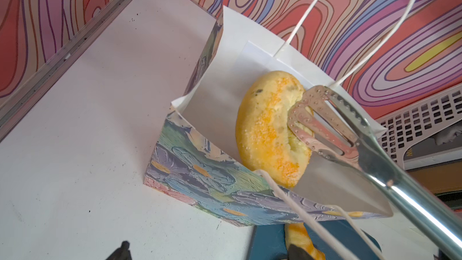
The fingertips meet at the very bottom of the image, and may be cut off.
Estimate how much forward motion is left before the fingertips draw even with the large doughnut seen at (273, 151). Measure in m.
Approx. 0.084 meters.
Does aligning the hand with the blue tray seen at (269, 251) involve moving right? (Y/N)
Y.
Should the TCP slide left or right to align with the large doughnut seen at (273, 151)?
Right.
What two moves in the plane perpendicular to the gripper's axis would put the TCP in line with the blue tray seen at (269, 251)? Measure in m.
0.126 meters to the right; 0.264 meters down.
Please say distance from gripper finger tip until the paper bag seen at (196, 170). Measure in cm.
Approx. 8.2 centimeters.
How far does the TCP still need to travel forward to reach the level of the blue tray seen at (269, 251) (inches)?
Approx. 8.0 inches.
